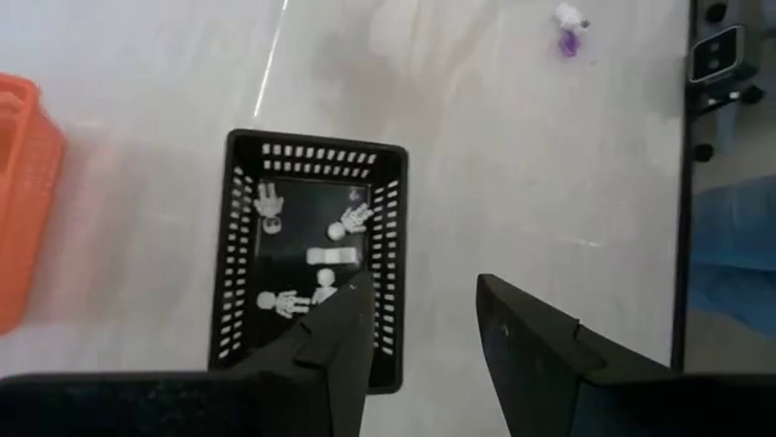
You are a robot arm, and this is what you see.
left or right from the gripper to the orange tray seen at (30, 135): Left.
the orange tray offset from the gripper tips along pointing direction: 116 millimeters.
